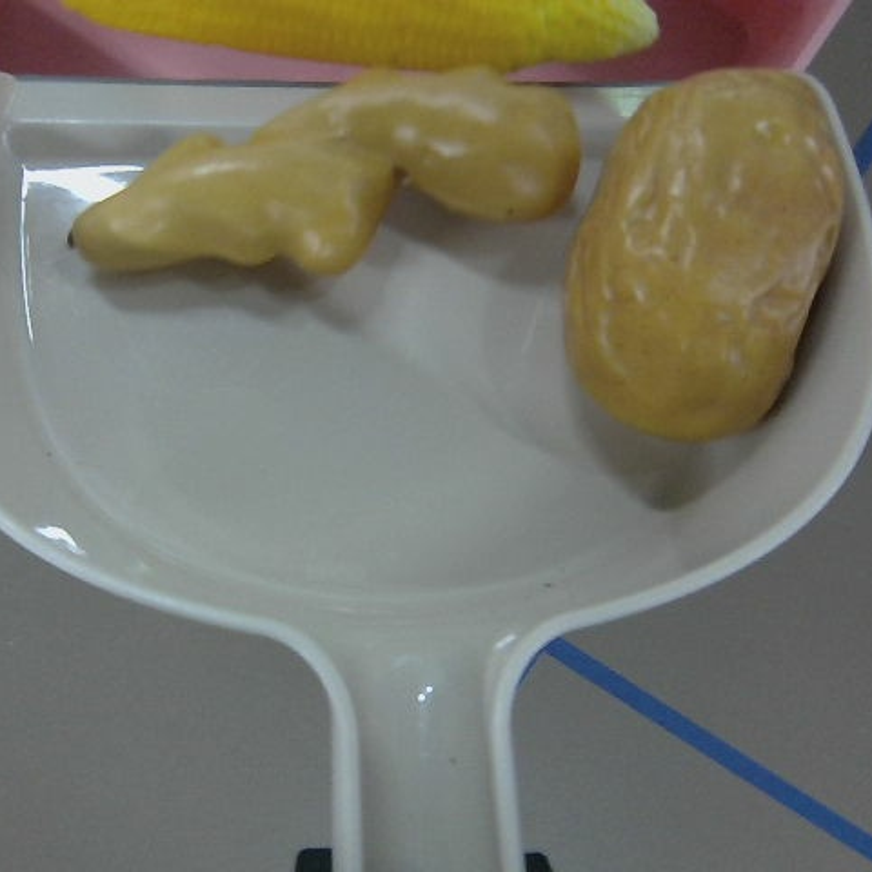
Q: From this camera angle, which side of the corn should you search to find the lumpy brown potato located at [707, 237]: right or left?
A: right
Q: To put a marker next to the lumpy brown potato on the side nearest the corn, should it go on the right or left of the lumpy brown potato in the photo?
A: left
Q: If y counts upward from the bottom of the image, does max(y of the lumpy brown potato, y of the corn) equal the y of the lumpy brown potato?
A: no
